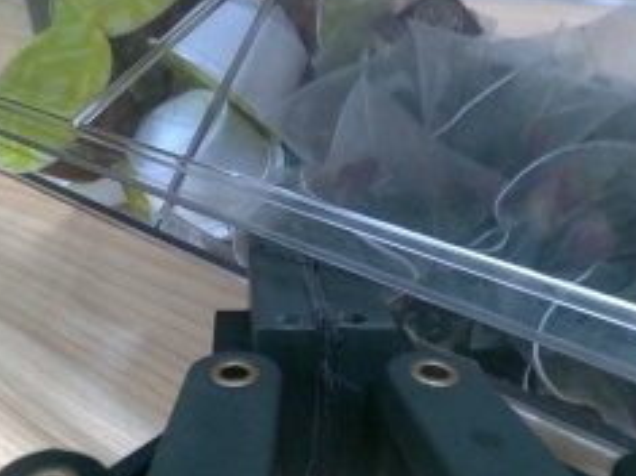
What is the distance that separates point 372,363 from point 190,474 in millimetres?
34

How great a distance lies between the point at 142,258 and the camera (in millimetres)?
251

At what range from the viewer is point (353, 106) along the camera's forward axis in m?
0.17

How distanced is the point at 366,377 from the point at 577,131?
10.2 centimetres

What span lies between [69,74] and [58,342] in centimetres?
10.7

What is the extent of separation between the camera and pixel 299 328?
3.16 inches

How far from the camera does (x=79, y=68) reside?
0.17m

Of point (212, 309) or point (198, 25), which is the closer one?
point (198, 25)

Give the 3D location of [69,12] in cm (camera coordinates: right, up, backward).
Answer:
(-8.6, 7.9, -19.6)

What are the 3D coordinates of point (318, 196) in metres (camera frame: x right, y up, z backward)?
(0.000, 0.010, -0.144)

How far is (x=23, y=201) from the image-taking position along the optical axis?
290 mm

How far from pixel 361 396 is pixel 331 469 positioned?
11 mm

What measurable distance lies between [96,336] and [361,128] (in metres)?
0.13

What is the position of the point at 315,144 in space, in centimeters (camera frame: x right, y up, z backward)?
(-0.1, 2.7, -17.2)

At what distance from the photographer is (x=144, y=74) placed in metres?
0.18

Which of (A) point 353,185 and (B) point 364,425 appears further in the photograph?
(A) point 353,185

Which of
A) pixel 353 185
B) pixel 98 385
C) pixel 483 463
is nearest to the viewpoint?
pixel 483 463

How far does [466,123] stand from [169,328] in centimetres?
13.1

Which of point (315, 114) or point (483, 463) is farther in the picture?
point (315, 114)

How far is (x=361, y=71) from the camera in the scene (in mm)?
178

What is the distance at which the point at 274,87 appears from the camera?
6.99 inches

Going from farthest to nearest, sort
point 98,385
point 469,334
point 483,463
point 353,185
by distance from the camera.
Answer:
1. point 98,385
2. point 353,185
3. point 469,334
4. point 483,463

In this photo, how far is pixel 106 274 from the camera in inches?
9.69
